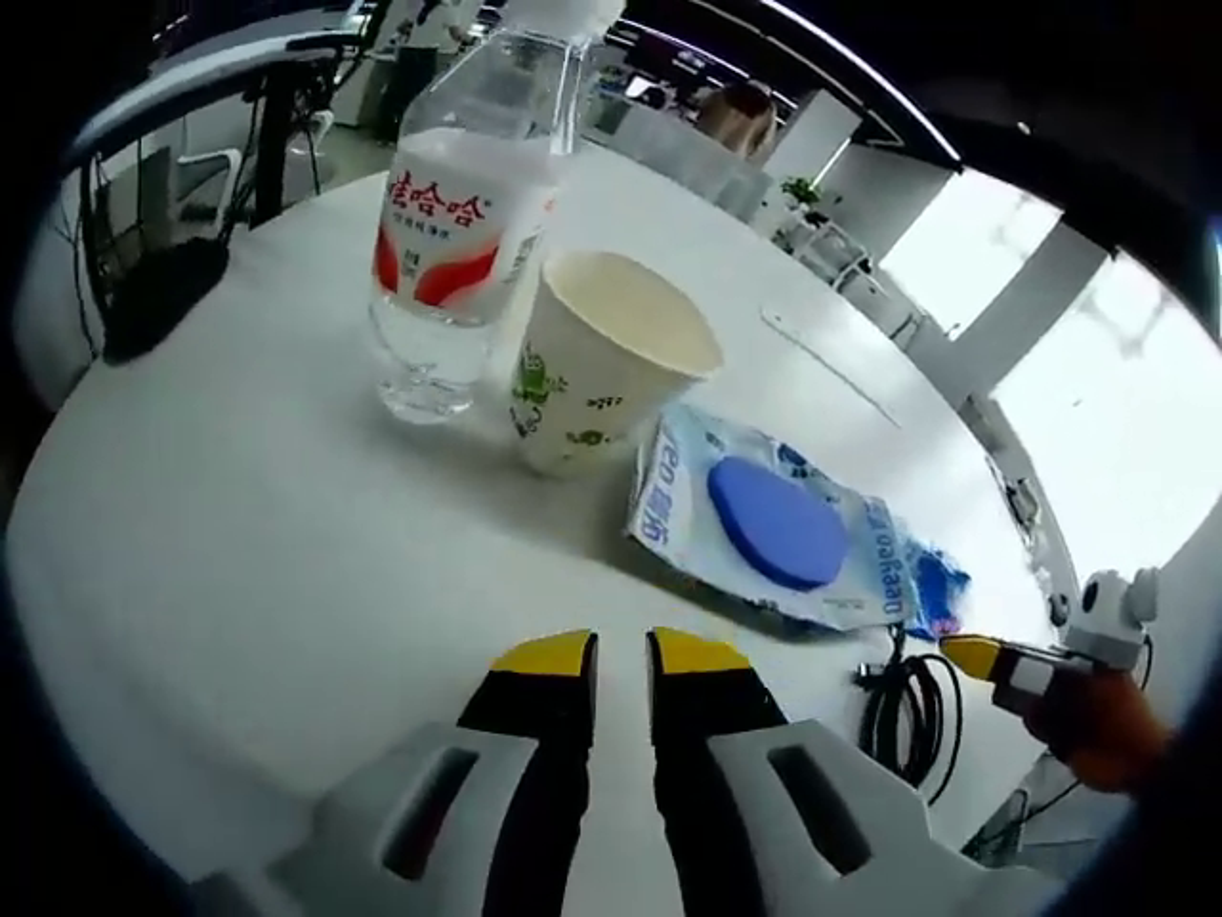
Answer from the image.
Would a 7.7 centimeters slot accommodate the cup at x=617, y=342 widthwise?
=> Yes.
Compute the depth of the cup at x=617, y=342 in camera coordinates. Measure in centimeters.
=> 11.3
